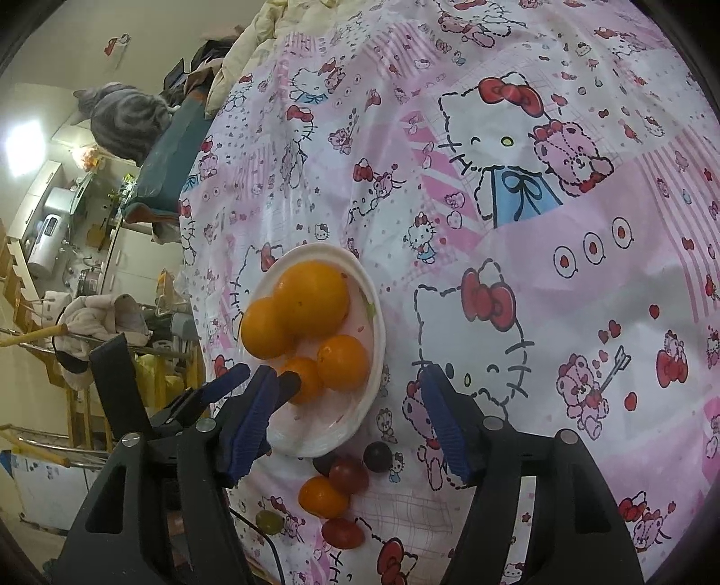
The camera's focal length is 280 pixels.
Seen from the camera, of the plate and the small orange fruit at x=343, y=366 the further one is the plate.
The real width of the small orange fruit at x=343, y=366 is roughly 3.9 cm.
